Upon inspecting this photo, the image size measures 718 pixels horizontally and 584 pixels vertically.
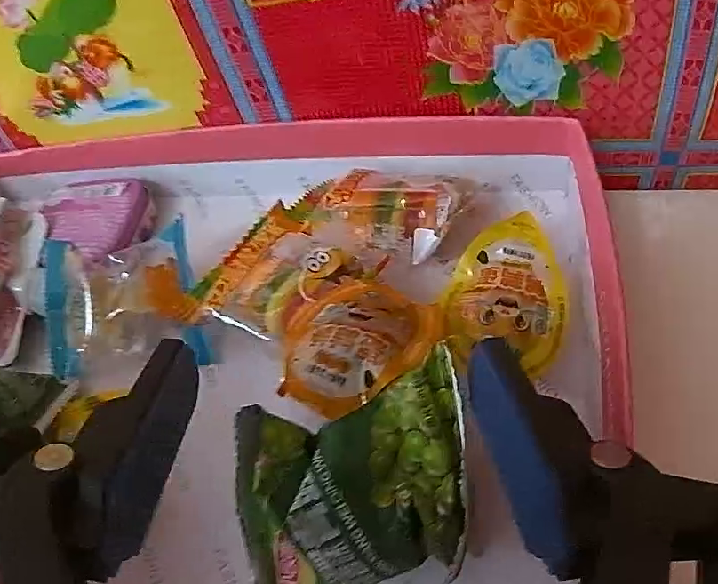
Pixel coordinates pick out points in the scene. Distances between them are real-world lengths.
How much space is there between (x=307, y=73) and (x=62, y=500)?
14.6cm

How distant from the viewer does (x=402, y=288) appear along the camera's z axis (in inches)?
6.64

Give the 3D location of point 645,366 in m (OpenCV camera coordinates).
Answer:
(0.087, 0.025, 0.149)

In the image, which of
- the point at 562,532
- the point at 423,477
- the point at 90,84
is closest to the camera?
the point at 562,532

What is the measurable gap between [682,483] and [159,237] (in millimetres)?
166

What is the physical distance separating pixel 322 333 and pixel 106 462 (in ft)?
0.23

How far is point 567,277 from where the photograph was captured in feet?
0.54

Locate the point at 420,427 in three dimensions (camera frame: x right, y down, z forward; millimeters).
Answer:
(14, 31, 122)

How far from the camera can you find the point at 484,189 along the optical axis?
18.2 cm

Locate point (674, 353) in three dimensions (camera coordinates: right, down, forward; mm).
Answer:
(97, 22, 148)

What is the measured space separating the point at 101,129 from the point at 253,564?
17.7cm

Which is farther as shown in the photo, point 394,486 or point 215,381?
point 215,381

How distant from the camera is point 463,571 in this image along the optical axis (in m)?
0.13

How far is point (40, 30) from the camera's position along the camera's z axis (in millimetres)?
160

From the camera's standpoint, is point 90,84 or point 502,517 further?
point 90,84

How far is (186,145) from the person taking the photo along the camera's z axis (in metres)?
0.20

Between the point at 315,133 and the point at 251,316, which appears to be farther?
the point at 315,133

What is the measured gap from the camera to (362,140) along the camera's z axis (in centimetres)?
18.5

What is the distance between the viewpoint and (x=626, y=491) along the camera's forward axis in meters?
0.07

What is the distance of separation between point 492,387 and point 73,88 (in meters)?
0.19

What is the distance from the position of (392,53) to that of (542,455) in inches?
4.99

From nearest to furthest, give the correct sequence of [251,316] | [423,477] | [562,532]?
[562,532] → [423,477] → [251,316]

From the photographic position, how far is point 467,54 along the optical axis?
0.15 meters
